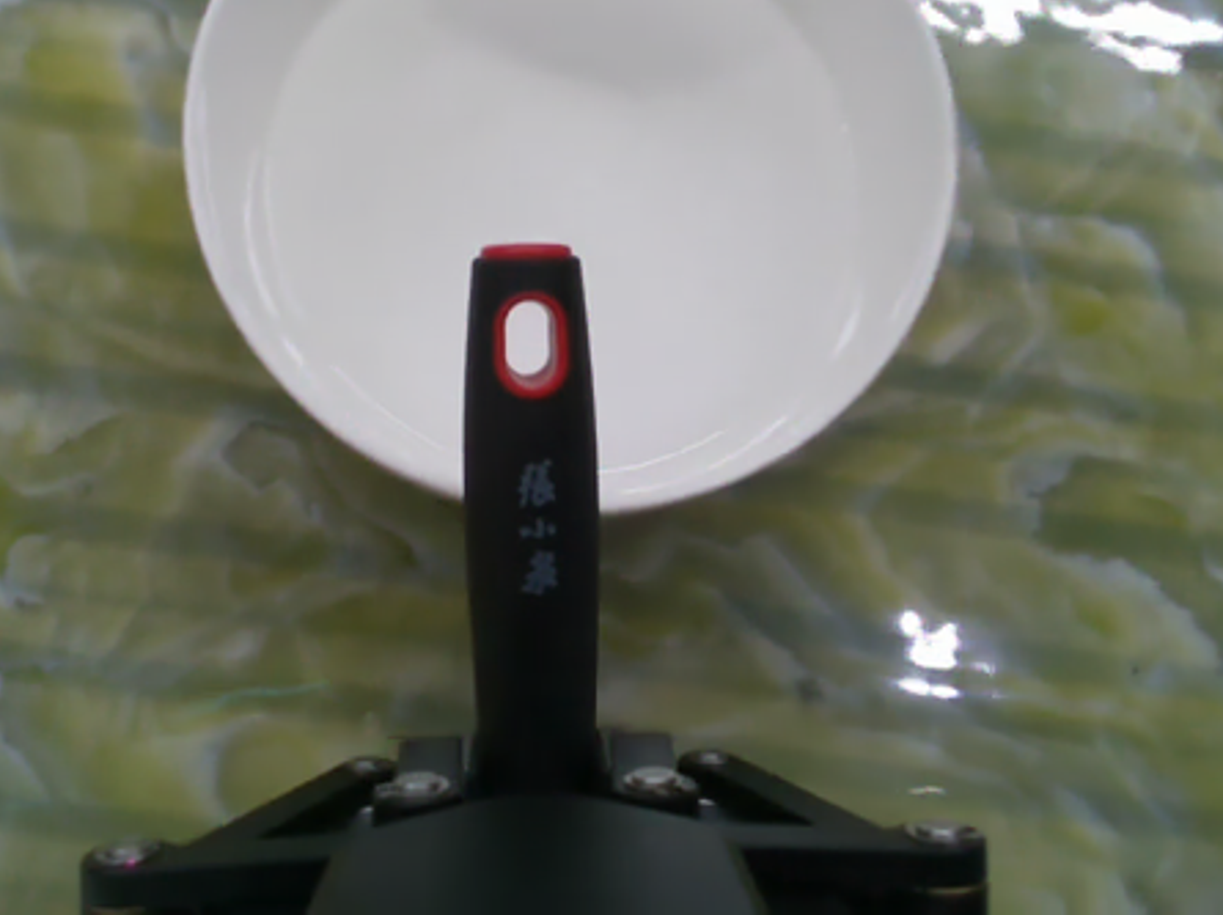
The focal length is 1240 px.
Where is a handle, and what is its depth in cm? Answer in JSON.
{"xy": [531, 410], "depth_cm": 14.3}
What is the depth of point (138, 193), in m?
0.369
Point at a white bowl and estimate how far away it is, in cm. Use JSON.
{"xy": [647, 94], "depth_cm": 36.1}
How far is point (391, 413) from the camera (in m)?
0.309
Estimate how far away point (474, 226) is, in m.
0.352
